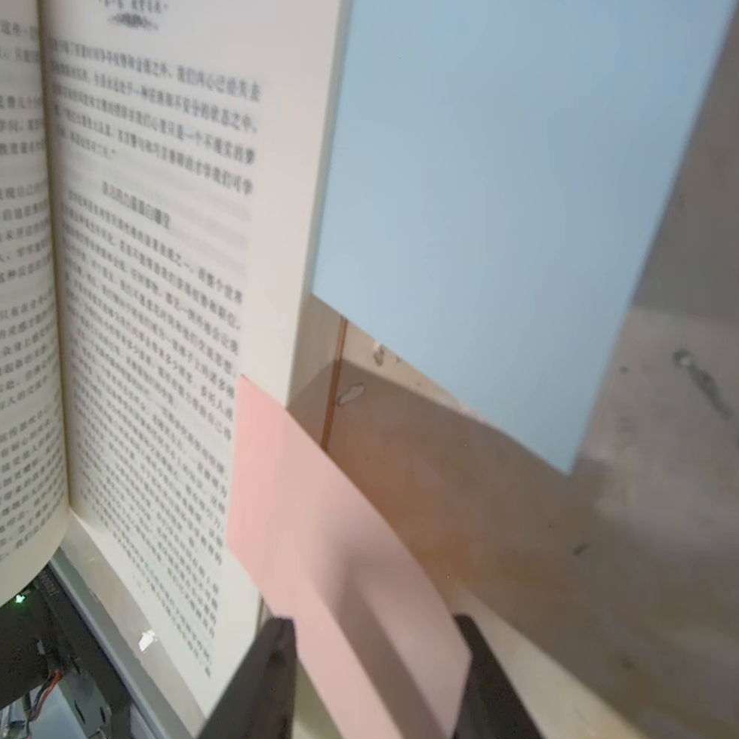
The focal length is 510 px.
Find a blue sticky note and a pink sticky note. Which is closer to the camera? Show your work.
Blue sticky note: at (531, 56), depth ≈ 6.7 cm
Pink sticky note: at (335, 573), depth ≈ 10.1 cm
Compare the depths: 6.7 < 10.1
Closer: blue sticky note
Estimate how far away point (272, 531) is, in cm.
11.5
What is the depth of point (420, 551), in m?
0.11
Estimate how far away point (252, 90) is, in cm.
9.5
